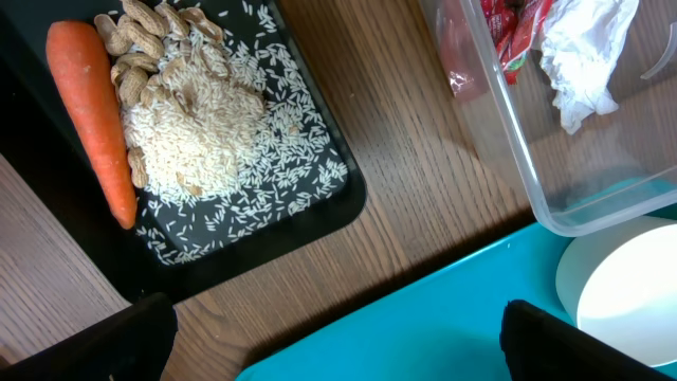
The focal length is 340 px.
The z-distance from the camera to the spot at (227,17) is 21.7 cm.
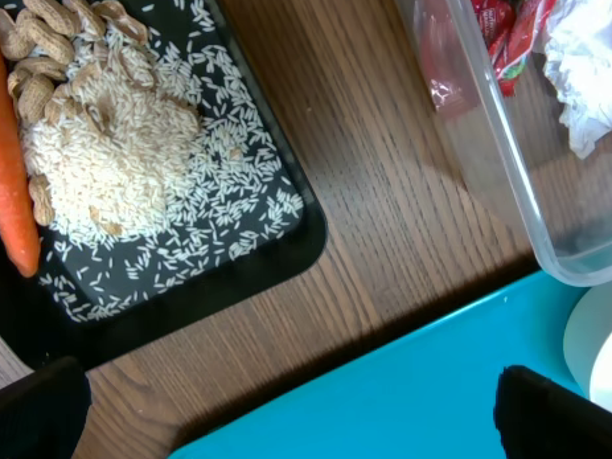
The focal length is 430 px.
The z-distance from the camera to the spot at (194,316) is 24.9 cm.
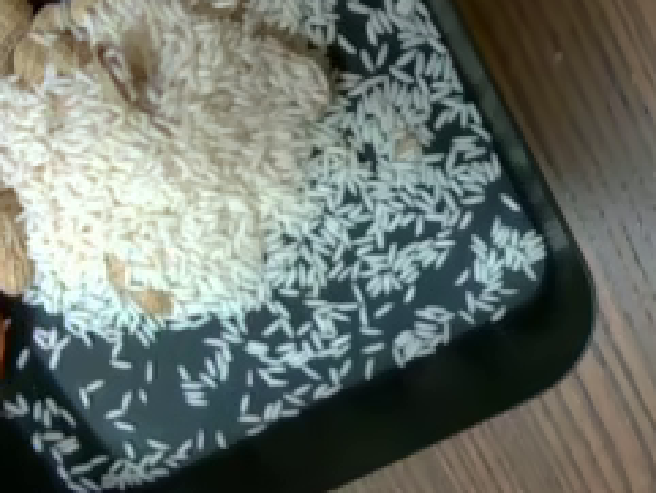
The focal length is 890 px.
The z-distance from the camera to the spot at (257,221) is 25.3 cm.
